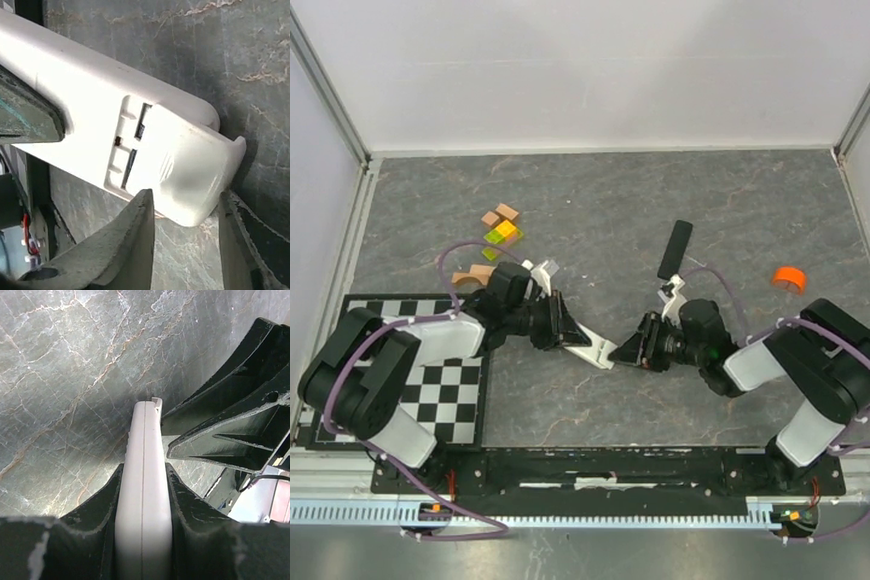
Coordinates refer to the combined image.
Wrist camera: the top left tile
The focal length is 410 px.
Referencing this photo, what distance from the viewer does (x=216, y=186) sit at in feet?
0.456

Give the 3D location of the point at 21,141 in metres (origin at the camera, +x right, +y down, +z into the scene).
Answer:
(-0.048, -0.001, 0.166)

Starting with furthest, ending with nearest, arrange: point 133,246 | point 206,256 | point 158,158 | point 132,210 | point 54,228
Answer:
point 54,228
point 206,256
point 158,158
point 132,210
point 133,246

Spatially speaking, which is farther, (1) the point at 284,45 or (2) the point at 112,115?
(2) the point at 112,115

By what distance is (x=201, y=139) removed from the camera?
0.439ft

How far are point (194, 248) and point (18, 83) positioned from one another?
100mm

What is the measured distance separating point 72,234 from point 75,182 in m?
0.060

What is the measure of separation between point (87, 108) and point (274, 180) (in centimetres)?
7.1

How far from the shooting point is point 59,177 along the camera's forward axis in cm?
37.2

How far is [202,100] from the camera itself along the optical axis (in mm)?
143

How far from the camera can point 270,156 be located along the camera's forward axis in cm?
12.6

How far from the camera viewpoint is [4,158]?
1.751ft

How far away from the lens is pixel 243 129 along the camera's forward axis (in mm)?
136

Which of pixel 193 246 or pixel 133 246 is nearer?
pixel 133 246

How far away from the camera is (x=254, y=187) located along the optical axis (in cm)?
13.6

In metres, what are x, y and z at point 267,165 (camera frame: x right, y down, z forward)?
(0.040, 0.007, 0.129)

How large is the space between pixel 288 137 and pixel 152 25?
0.090 metres
